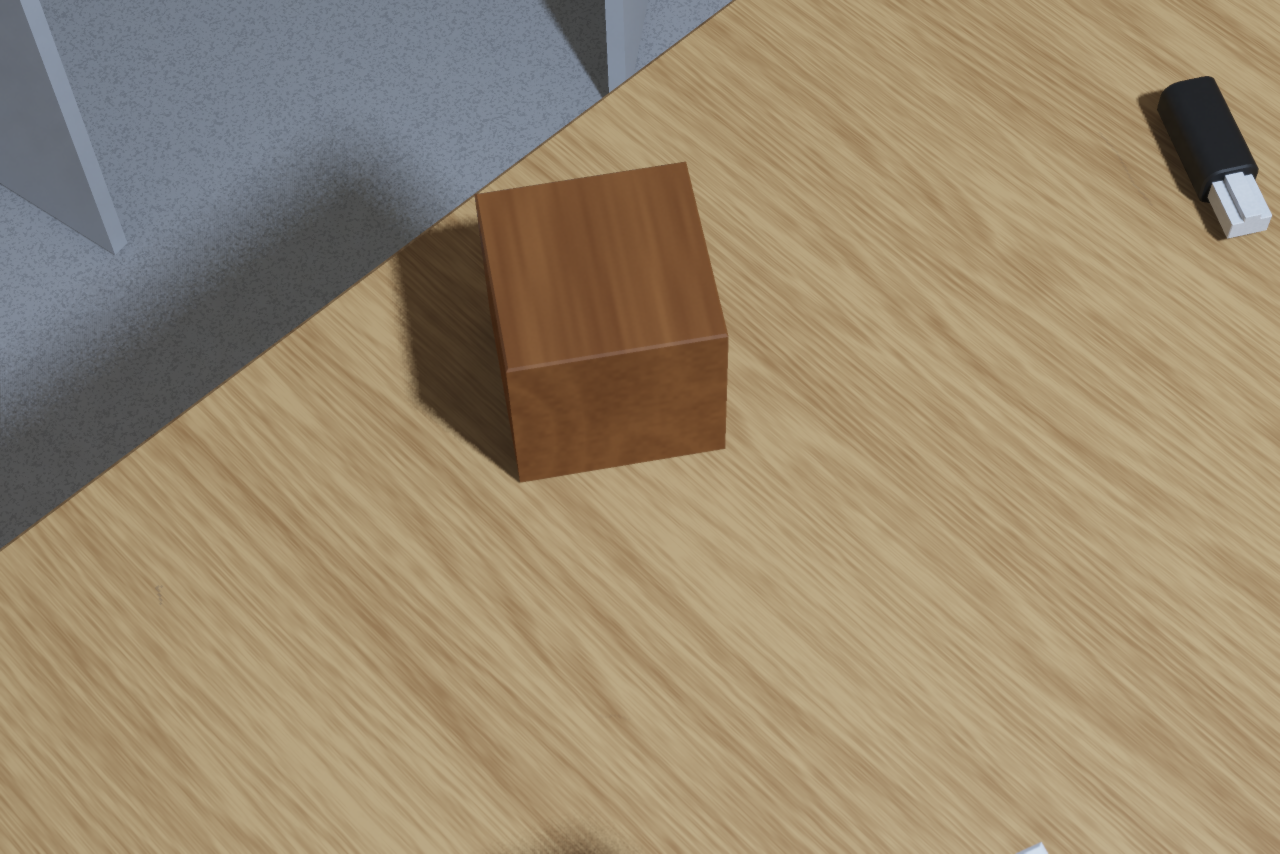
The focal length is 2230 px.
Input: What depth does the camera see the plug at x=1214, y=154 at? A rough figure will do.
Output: Roughly 61 cm.
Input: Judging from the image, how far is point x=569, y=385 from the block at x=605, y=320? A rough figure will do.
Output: 2 cm
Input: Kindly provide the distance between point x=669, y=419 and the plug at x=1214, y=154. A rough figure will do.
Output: Roughly 17 cm.
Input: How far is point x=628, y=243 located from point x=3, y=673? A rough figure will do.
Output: 19 cm
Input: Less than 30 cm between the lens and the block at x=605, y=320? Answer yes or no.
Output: no
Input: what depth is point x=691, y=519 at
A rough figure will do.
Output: Roughly 57 cm.
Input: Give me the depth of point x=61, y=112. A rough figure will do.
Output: I'd say 159 cm.
